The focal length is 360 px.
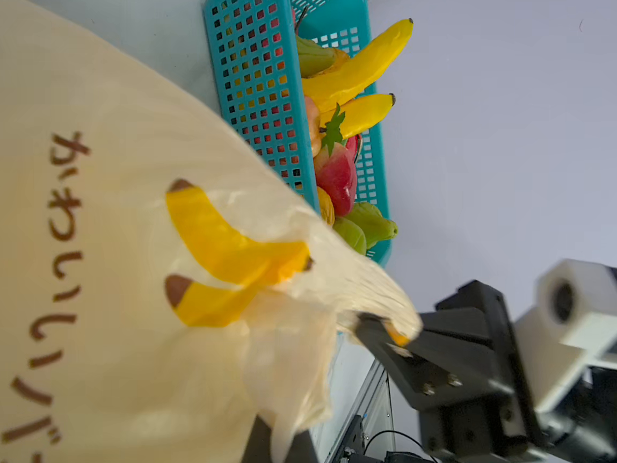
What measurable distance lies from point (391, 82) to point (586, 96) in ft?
1.053

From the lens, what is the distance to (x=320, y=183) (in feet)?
1.177

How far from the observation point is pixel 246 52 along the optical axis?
31.2 cm

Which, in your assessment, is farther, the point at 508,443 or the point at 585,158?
the point at 585,158

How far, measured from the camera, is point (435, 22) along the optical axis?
689 mm

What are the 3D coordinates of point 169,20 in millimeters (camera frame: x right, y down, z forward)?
(-120, -170, 297)

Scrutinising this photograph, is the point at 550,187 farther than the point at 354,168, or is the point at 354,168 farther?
the point at 550,187

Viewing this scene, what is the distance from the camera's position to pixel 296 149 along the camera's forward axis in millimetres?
307

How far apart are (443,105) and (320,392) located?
721 millimetres

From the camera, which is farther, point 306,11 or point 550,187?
point 550,187

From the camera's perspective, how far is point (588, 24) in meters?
0.605

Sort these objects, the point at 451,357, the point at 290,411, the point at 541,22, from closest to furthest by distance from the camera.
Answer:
the point at 290,411 < the point at 451,357 < the point at 541,22

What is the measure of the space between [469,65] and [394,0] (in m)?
0.187

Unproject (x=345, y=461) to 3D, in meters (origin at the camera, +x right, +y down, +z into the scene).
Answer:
(0.056, 0.344, 0.603)

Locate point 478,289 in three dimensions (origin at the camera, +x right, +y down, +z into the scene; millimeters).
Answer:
(114, 36, 256)

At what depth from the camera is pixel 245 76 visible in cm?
32.0

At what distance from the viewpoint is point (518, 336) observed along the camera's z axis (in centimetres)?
23.3

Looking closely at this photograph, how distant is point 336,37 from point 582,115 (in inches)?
17.52

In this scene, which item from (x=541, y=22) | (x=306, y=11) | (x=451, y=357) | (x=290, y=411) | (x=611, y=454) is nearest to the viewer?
(x=290, y=411)

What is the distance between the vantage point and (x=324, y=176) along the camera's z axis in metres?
0.355

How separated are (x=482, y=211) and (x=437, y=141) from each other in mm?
153

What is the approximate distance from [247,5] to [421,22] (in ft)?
1.690

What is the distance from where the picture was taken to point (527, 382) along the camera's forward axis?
0.715 feet
